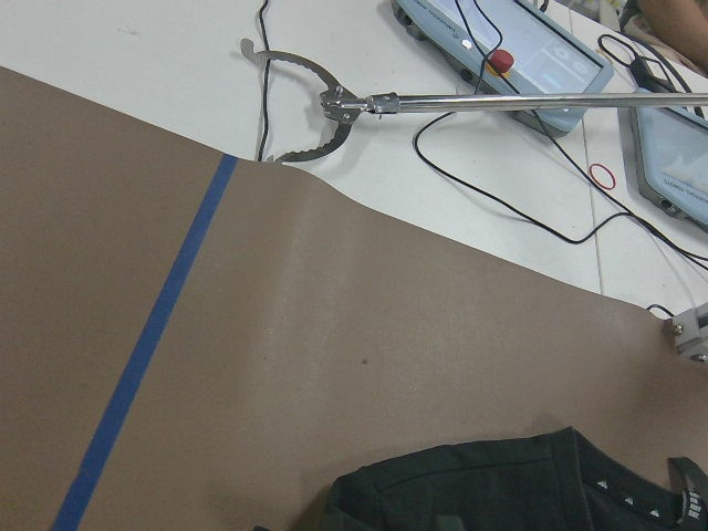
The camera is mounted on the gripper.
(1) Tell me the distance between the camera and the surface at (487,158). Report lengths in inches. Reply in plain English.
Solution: From the viewpoint of this photo, the surface at (487,158) is 24.4 inches away.
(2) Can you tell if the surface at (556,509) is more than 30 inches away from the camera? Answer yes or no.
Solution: No.
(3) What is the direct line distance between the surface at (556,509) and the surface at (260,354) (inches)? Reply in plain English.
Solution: The vector from the surface at (556,509) to the surface at (260,354) has a length of 7.8 inches.
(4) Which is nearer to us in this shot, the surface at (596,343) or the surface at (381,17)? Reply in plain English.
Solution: Weighing the surface at (596,343) against the surface at (381,17) for camera distance, the nearer is the surface at (596,343).
